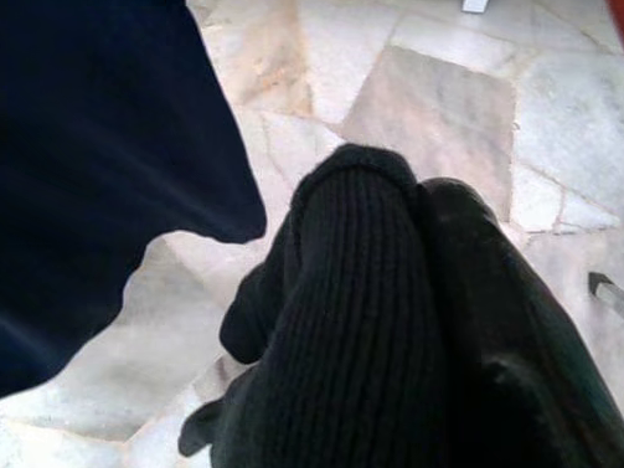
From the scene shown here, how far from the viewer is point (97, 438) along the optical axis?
67.6 cm

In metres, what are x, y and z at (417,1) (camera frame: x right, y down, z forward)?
(0.189, -0.414, 0.877)

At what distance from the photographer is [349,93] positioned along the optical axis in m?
0.829

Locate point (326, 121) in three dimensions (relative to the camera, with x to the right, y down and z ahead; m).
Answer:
(0.025, -0.184, 0.815)

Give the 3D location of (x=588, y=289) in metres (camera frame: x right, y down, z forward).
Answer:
(0.400, 0.081, 0.714)

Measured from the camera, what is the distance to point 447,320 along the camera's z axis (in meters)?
0.063

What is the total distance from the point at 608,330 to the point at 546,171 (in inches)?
9.82

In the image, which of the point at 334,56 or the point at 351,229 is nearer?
the point at 351,229

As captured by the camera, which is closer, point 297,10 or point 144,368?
point 144,368

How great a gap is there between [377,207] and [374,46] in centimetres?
85.8

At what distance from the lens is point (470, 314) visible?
0.202ft

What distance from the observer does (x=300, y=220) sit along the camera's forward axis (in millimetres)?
75

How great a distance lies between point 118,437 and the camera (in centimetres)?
67.6

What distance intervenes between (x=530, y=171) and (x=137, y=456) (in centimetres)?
69.5

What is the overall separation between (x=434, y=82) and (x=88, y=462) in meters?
0.757

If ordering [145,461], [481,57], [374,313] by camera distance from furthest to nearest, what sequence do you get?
[481,57], [145,461], [374,313]

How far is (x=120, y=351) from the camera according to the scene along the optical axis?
0.709m

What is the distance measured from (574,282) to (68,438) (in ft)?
2.400

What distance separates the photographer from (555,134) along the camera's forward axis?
78.8 centimetres

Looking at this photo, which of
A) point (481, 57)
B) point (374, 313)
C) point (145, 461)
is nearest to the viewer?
point (374, 313)

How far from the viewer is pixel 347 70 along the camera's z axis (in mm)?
844

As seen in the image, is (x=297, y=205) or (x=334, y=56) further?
(x=334, y=56)

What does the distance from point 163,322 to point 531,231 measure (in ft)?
1.821
